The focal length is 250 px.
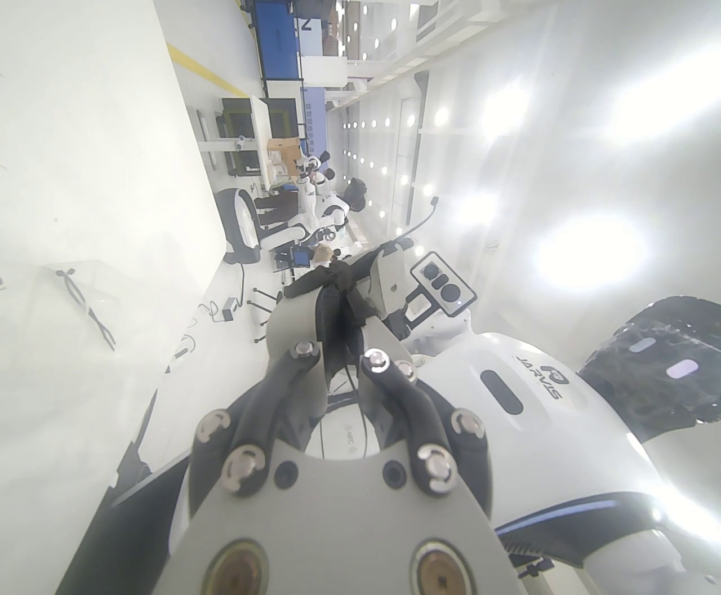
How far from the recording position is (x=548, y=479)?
0.934 feet

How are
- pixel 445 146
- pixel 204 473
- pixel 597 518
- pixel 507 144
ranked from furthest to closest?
pixel 445 146 > pixel 507 144 > pixel 597 518 > pixel 204 473

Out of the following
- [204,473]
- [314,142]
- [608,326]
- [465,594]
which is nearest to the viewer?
[465,594]

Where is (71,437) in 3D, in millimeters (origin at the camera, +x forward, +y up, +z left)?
(228, -129, 250)

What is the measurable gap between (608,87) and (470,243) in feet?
7.78

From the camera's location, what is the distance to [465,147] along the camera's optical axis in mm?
4479

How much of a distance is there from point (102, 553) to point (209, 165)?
2709 millimetres

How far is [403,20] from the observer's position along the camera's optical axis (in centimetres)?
483.8

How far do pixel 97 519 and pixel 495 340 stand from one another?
2.709 ft

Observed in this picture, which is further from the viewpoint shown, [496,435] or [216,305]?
[216,305]

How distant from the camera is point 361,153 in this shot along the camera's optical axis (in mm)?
6759

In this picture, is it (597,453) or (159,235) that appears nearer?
(597,453)

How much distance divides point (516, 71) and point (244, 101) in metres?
3.87

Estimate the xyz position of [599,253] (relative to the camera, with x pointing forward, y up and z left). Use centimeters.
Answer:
(312.7, 52.3, -313.8)

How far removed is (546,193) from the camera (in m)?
3.54

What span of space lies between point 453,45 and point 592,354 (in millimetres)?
6105

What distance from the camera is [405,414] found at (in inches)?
2.91

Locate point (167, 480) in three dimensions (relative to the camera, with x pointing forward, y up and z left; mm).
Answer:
(481, -355, 344)

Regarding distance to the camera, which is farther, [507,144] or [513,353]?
[507,144]

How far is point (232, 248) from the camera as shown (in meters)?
2.33

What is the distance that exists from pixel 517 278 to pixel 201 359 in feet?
14.61

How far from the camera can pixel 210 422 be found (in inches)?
3.02

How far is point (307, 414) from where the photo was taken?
0.09 m
